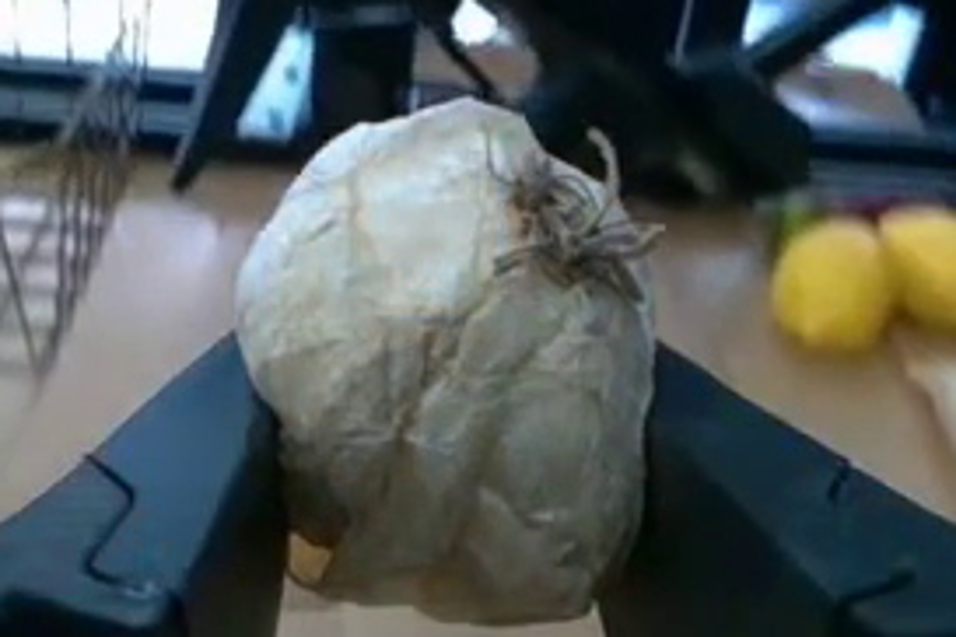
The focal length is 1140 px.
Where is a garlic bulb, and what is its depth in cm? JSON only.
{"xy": [442, 362], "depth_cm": 8.2}
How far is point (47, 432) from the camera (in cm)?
45.6
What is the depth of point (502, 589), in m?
0.084
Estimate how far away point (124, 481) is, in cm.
7.0
